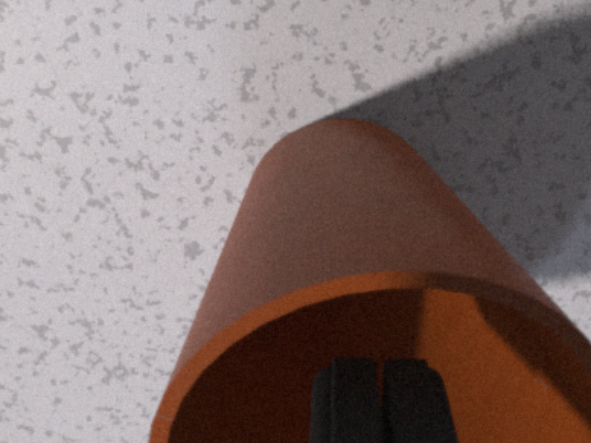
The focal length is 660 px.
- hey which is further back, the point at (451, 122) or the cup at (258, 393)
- the point at (451, 122)
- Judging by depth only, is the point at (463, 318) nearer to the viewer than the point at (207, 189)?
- yes
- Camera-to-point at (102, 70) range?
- 18.0cm
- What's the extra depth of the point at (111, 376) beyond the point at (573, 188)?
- 3.1cm
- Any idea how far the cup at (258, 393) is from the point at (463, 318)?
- 5.6cm
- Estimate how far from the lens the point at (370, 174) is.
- 13.8cm
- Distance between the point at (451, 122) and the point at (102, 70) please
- 9.7cm
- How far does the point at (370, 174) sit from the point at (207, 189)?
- 7.3cm
